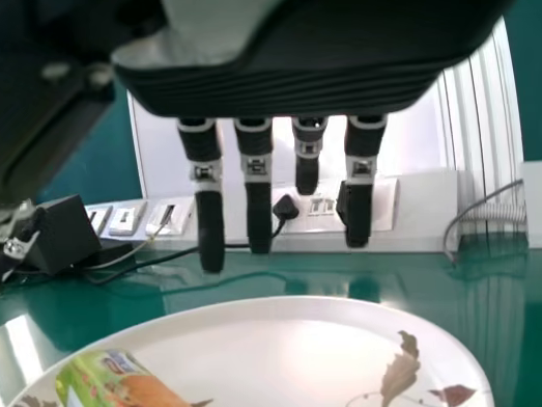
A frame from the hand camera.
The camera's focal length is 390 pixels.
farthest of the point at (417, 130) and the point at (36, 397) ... point at (417, 130)
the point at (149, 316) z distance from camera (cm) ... 41
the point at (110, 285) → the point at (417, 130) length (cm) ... 52
